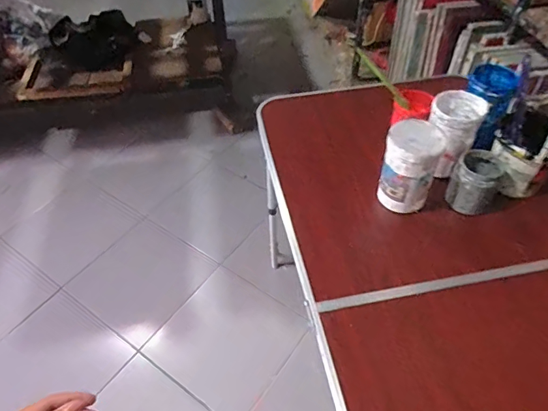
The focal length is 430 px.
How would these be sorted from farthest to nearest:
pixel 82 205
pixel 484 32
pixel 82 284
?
pixel 82 205 > pixel 82 284 > pixel 484 32

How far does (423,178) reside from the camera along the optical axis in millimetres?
743

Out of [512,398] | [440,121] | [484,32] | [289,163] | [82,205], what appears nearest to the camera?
[512,398]

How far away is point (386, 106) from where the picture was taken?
3.428 feet

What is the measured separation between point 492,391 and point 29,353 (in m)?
1.374

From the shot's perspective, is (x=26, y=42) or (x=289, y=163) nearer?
(x=289, y=163)

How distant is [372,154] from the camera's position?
971 millimetres

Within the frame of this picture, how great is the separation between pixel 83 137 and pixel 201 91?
23.28 inches

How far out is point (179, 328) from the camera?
147.3 cm

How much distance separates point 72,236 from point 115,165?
1.278 ft

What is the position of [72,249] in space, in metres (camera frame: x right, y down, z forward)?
(-0.757, 0.166, 1.612)

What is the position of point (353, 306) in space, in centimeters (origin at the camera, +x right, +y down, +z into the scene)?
(12.7, 16.1, 68.7)

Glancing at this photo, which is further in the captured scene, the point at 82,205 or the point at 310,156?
the point at 82,205

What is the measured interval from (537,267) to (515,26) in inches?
33.84

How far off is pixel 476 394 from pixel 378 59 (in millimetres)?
1887

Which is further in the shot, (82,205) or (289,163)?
(82,205)

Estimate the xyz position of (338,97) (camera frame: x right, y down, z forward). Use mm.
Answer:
(161, -268, 1065)

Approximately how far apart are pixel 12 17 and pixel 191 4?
0.775 m

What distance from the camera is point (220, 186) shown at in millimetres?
1755

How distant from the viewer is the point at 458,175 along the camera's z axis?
76.0 cm

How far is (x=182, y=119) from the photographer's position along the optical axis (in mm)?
2151

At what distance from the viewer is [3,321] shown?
1.458m

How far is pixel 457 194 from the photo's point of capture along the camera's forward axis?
78.4 centimetres
